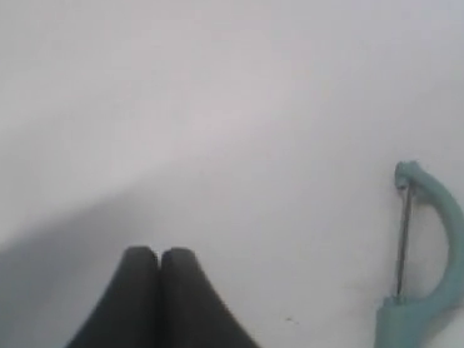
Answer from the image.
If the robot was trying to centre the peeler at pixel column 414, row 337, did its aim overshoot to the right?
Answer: no
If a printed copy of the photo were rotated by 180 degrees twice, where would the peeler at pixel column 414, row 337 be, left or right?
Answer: right
